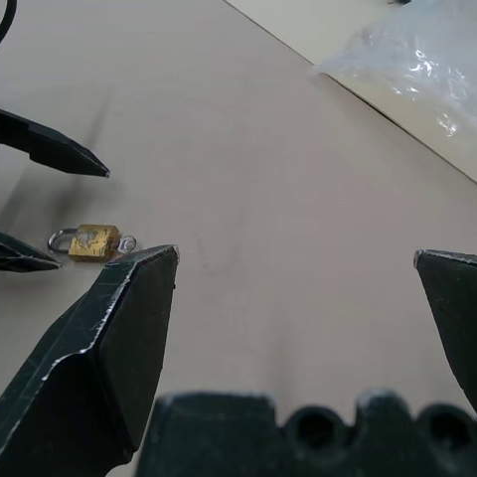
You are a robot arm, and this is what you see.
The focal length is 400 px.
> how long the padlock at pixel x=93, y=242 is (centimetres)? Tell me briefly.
I'd say 5.3 cm.
